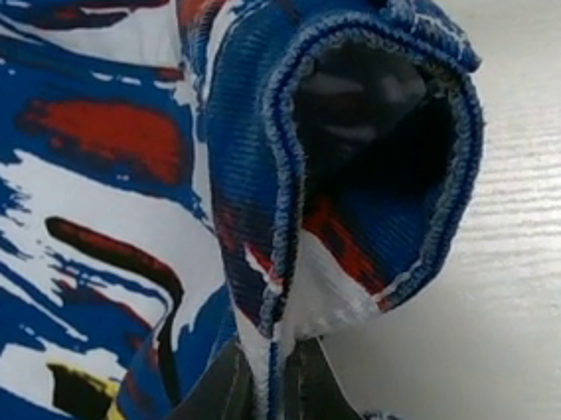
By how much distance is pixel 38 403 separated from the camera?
323mm

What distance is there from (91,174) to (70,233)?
28mm

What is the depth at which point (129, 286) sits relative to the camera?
327 mm

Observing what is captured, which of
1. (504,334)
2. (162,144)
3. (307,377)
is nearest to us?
(307,377)

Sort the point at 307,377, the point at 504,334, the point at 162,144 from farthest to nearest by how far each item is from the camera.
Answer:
the point at 162,144, the point at 504,334, the point at 307,377

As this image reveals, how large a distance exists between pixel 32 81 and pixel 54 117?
2.3 cm

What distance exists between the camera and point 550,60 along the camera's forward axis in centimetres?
30.7

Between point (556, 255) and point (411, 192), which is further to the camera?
point (556, 255)

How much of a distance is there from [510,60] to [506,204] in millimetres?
60

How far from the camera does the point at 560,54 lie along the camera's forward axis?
0.31m

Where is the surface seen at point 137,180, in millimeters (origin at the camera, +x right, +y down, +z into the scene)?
(-61, -12, 338)

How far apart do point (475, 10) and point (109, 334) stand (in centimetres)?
20.2

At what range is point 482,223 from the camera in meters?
0.30

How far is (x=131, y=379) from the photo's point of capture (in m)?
0.31

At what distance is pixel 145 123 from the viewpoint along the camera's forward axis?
13.46 inches

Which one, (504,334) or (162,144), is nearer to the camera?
(504,334)

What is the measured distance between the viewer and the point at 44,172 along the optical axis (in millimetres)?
353

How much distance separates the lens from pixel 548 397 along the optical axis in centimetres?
27.4

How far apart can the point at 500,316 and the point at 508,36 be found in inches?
4.47

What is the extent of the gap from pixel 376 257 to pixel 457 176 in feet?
0.07

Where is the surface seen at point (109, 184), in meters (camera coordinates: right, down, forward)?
(-0.074, -0.011, 0.342)

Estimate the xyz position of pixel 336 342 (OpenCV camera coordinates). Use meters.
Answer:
(0.022, 0.052, 0.304)
